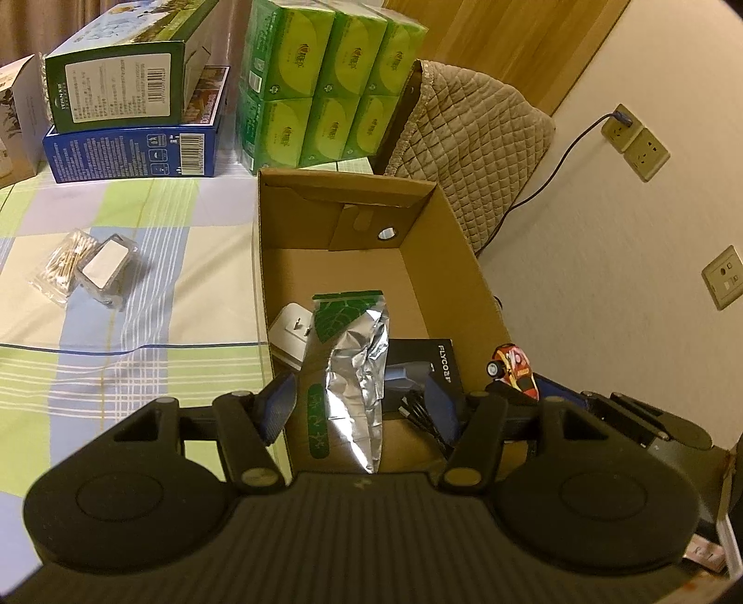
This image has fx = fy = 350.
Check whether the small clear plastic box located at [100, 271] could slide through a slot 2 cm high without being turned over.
nope

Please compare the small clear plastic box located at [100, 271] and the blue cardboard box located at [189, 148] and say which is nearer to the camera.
the small clear plastic box

